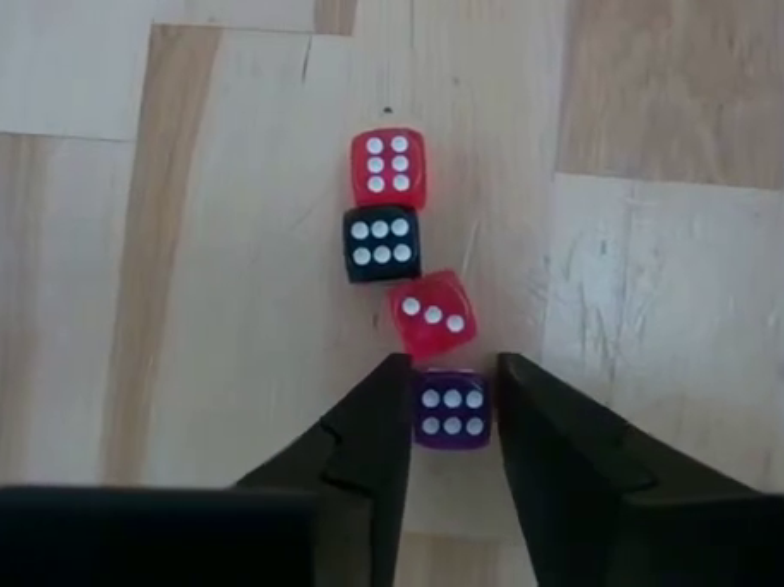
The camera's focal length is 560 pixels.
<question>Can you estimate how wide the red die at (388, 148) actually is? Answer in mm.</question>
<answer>14 millimeters</answer>
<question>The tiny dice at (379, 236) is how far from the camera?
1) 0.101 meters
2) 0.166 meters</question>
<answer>1) 0.101 meters</answer>
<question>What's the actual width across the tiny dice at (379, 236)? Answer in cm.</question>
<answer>1.4 centimeters</answer>
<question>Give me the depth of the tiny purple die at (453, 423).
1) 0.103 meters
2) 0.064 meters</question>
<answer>1) 0.103 meters</answer>
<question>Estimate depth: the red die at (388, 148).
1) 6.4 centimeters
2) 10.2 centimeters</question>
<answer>2) 10.2 centimeters</answer>
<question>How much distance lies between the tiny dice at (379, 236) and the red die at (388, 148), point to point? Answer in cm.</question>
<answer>1.6 centimeters</answer>
